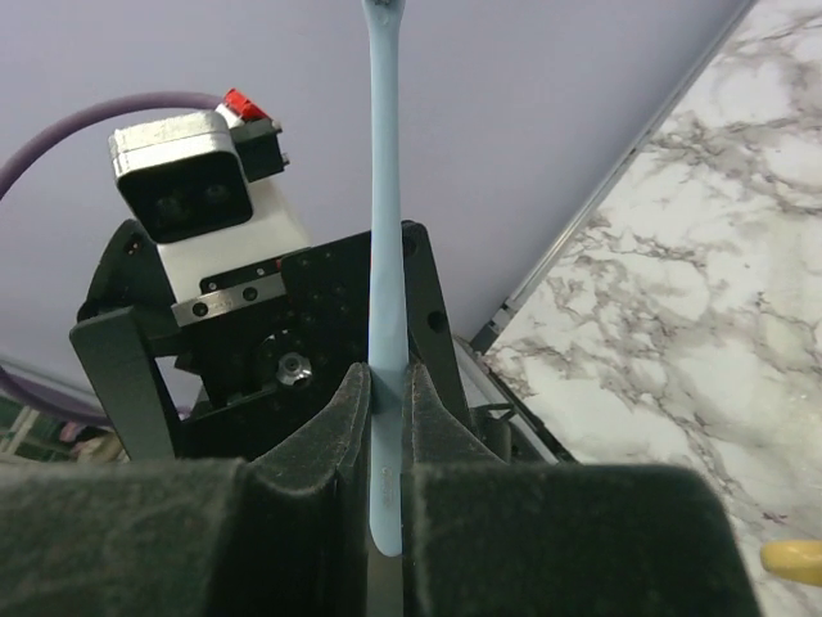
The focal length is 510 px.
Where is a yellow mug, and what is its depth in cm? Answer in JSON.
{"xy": [794, 559], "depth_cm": 25.5}
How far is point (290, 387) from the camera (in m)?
0.198
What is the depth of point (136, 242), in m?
0.241
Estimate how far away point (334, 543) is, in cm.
6.9
